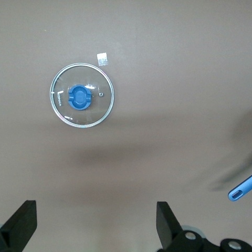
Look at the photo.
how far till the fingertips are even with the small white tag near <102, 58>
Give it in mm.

378 mm

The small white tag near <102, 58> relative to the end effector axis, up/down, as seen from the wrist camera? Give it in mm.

Up by 211 mm

